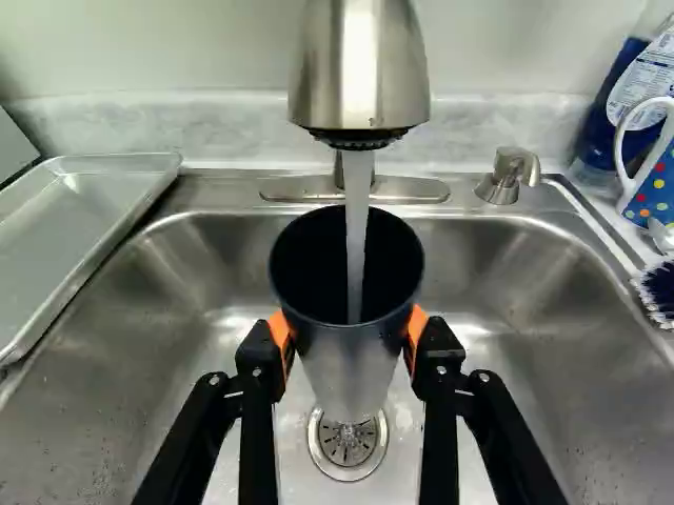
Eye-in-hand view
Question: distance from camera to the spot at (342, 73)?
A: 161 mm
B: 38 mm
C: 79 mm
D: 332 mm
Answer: C

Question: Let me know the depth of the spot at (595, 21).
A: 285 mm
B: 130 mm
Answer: A

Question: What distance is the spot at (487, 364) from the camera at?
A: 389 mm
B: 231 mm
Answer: A

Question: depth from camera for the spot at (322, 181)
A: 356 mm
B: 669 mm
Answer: A

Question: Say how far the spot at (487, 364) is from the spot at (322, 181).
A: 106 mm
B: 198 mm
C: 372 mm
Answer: C

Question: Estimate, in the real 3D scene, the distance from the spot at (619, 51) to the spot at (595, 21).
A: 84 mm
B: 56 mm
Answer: B

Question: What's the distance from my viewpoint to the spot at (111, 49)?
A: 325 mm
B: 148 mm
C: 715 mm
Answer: A

